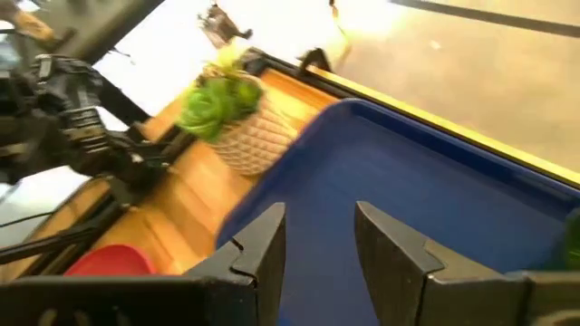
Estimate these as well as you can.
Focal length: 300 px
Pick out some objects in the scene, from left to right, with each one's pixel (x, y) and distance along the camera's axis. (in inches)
- red bowl: [115, 260]; 20.5 in
- green succulent plant: [222, 95]; 16.8 in
- white woven pot: [249, 146]; 17.9 in
- blue tray: [504, 215]; 14.3 in

